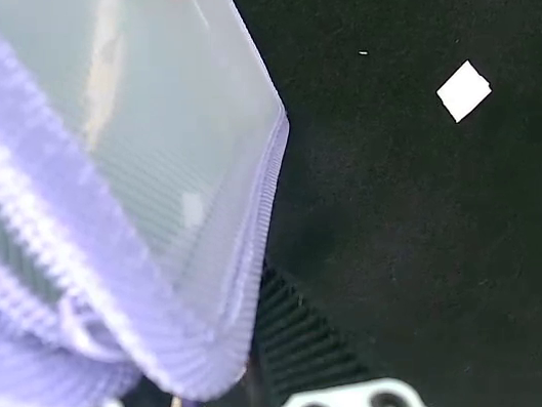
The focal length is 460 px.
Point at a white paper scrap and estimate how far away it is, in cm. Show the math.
Pixel: (463, 90)
Edges: (449, 77), (477, 106)
Size in pixels = √((477 - 449)² + (106 - 77)²) = 40 px
Real size ≈ 2.2 cm
Depth = focal length · real size / size in pixels = 460 · 2.2 / 40 = 25.3 cm
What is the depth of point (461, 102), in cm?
25.2
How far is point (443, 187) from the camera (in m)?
0.262
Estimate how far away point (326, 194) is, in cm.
26.0
